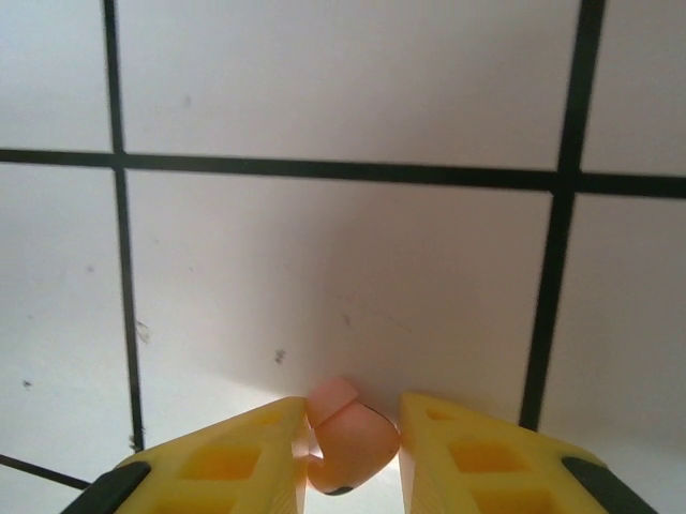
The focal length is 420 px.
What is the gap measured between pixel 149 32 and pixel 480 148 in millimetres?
77

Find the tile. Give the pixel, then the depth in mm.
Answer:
(322,247), 92 mm

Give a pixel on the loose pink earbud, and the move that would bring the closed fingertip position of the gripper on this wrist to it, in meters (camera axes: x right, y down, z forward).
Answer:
(345, 446), offset (-0.001, 0.005, -0.003)

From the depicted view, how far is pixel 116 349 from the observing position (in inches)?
4.57

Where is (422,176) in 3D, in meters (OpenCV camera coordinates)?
(0.016, -0.017, 0.083)

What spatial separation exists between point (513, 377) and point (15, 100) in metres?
0.139

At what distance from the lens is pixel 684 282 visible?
73 mm

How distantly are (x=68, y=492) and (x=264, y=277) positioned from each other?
106 mm

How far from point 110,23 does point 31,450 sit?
0.431ft

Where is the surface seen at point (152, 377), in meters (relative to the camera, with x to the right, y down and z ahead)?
(-0.051, 0.031, 0.114)

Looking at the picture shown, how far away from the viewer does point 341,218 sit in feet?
0.293

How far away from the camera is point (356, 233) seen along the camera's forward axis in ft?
0.292

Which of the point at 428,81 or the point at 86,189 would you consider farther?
the point at 86,189

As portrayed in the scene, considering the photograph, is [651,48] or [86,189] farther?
[86,189]

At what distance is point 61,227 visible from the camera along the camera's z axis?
11.3 cm

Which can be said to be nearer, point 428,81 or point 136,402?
point 428,81

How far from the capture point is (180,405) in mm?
113

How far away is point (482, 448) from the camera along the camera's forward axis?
7.0 cm

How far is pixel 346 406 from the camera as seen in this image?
9.4cm
